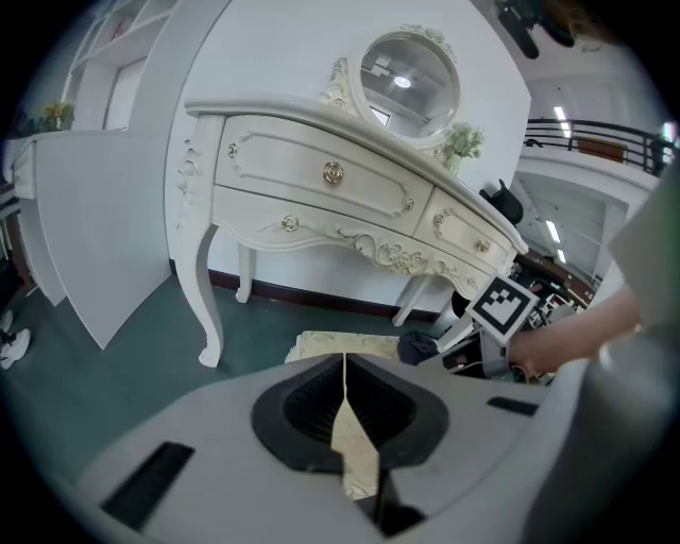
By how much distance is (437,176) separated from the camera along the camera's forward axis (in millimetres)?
253

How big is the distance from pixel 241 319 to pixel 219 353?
263 millimetres

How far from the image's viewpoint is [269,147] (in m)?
0.19

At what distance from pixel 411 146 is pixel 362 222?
0.540ft

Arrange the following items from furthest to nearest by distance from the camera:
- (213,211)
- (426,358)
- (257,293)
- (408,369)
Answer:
(257,293)
(213,211)
(426,358)
(408,369)

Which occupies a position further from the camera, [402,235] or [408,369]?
[402,235]

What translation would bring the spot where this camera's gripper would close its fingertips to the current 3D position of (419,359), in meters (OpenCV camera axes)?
(0.117, 0.088, 0.114)

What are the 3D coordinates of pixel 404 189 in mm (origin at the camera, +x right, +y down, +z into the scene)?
(119, -157, 274)

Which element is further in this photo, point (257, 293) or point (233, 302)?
point (257, 293)

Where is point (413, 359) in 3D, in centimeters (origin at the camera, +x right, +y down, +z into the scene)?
(11.8, 14.4, 22.9)

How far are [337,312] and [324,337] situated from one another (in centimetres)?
69.8

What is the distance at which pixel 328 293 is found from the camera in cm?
91.2

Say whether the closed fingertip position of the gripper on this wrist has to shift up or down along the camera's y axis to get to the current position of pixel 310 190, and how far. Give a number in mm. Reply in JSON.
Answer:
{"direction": "up", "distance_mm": 185}

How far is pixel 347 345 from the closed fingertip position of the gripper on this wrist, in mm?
166

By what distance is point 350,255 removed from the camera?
2.668ft

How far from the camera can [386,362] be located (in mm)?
87

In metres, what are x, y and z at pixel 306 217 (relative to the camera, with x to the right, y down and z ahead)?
(-0.060, -0.093, 0.262)

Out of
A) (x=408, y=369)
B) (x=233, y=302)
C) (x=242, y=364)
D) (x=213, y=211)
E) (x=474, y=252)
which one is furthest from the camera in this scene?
(x=233, y=302)

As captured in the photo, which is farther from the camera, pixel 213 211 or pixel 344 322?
pixel 344 322

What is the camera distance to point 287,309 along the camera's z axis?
0.83m

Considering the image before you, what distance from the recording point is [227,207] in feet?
0.77

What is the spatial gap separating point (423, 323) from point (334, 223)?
116.7 cm

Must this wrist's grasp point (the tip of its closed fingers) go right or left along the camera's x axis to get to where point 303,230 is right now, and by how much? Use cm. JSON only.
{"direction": "left", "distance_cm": 7.5}

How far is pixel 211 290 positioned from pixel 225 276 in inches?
18.93

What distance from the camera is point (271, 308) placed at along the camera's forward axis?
80.0cm

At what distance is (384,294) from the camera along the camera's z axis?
38.40 inches
